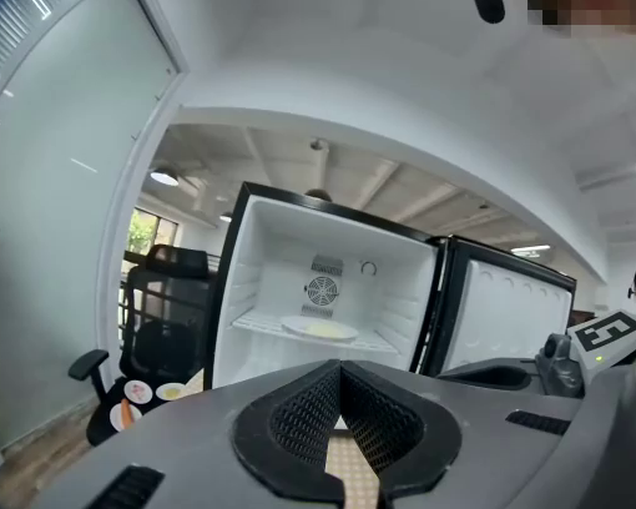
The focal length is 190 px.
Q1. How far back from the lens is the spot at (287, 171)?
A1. 11.8 feet

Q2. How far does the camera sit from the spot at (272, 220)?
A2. 1.3 feet

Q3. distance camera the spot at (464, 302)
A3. 0.9 feet

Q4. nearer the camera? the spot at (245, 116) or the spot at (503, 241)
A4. The spot at (245, 116)

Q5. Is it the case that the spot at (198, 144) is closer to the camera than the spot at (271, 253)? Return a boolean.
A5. False

